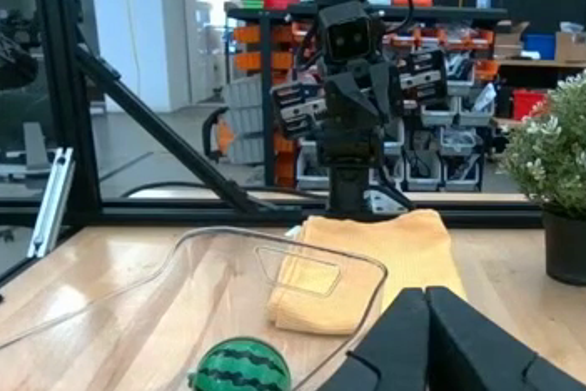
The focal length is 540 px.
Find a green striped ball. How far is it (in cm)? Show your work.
Pixel: (239, 381)
Edges: (189, 380), (289, 380)
Size in the image = 289 − 189 = 100 px
True size ≈ 6.2 cm
Depth = focal length × true size / size in the image = 540 × 6.2 / 100 = 33.5 cm
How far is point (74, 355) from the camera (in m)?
0.434
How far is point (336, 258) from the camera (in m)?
0.593
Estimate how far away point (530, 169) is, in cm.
52.9
